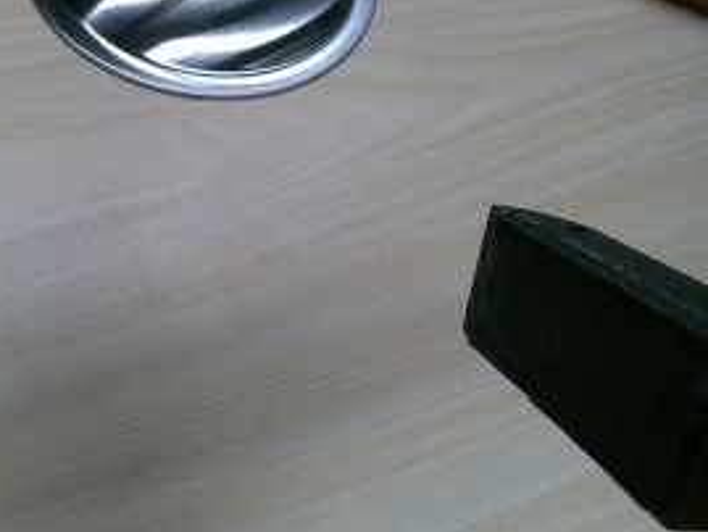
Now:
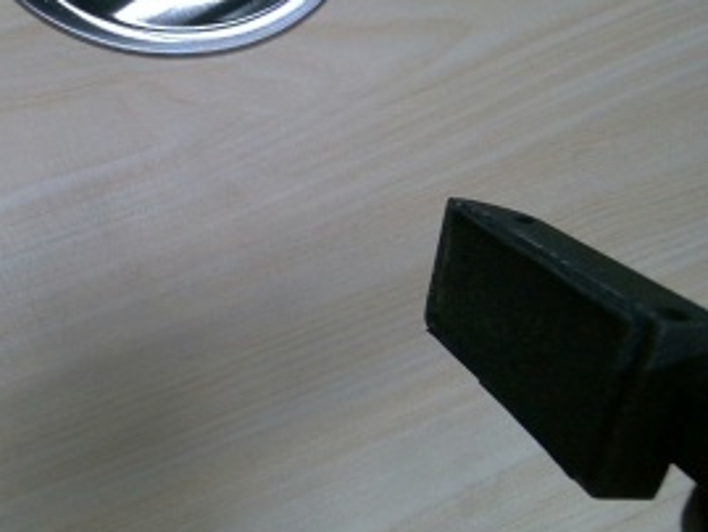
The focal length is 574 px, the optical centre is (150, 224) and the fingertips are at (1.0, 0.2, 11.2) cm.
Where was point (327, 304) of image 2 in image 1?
[341, 341]
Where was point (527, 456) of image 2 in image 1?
[527, 501]
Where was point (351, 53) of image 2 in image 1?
[369, 107]
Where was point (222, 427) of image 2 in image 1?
[237, 454]
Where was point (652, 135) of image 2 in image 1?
[645, 203]
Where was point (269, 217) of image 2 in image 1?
[289, 255]
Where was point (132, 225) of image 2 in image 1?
[158, 253]
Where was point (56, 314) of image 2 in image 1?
[82, 334]
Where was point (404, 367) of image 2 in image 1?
[410, 407]
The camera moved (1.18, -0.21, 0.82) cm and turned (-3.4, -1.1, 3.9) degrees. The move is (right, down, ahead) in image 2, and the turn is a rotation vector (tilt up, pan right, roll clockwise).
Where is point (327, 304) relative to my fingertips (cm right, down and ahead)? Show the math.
Same point in image 1: (341, 341)
Lens distortion: small
Corrected for the turn = (341, 341) rotated by (3.4, 1.1, -3.9) degrees = (358, 293)
Parallax in x = 358 − 327 = 31 px
Pixels from centre = 358 − 150 = 208 px
Depth = (focal length × move right − pixels from centre × move ahead) ÷ parallax = (574 × 1.18 − 208 × 0.82) ÷ 31 = (677.32 − 170.56) ÷ 31 = 506.76 ÷ 31 = 16.3 cm
Right of the camera = (x − centre x) × depth ÷ focal length = (327 − 150) × 16.3 ÷ 574 = 5.0 cm
Down from the camera = (y − centre y) × depth ÷ focal length = (304 − 224) × 16.3 ÷ 574 = 2.3 cm
Offset = (right, down, depth) − fingertips = (5.0, 2.3, 16.3) − (1.0, 0.2, 11.2) = (4.0, 2.1, 5.1) cm
Would the fingertips close on that exact spot? no
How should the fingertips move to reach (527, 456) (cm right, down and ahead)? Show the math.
Same point in image 1: (527, 501)
Lens distortion: small
Corrected for the turn = (527, 501) rotated by (3.4, 1.1, -3.9) degrees = (550, 437)
Parallax in x = 550 − 527 = 23 px
Pixels from centre = 550 − 150 = 400 px
Depth = (focal length × move right − pixels from centre × move ahead) ÷ parallax = (574 × 1.18 − 400 × 0.82) ÷ 23 = (677.32 − 328) ÷ 23 = 349.32 ÷ 23 = 15.2 cm
Right of the camera = (x − centre x) × depth ÷ focal length = (527 − 150) × 15.2 ÷ 574 = 10.0 cm
Down from the camera = (y − centre y) × depth ÷ focal length = (456 − 224) × 15.2 ÷ 574 = 6.1 cm
Offset = (right, down, depth) − fingertips = (10.0, 6.1, 15.2) − (1.0, 0.2, 11.2) = (9.0, 5.9, 4.0) cm
Would the fingertips close on that exact spot? no
